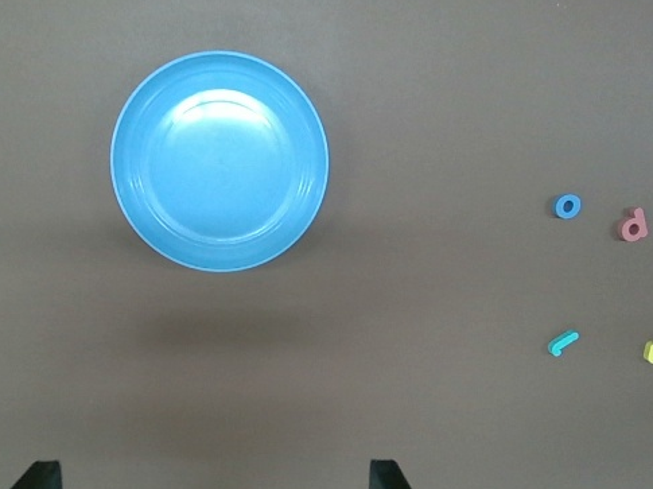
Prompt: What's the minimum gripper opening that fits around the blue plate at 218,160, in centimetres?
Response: 19.9cm

